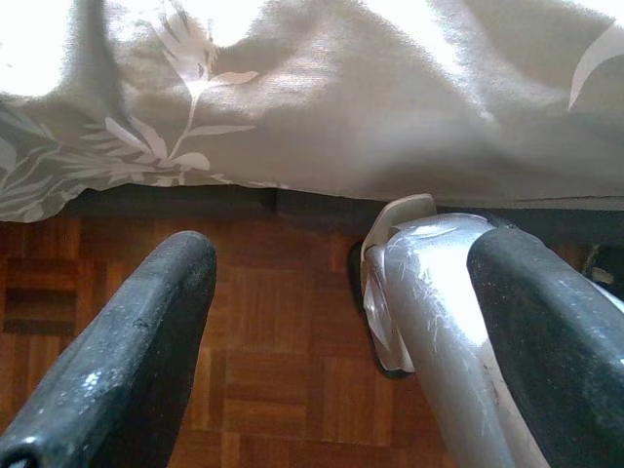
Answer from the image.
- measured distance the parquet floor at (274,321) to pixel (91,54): 536 millimeters
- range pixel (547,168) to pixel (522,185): 26 millimeters
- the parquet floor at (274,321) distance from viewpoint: 668 millimeters
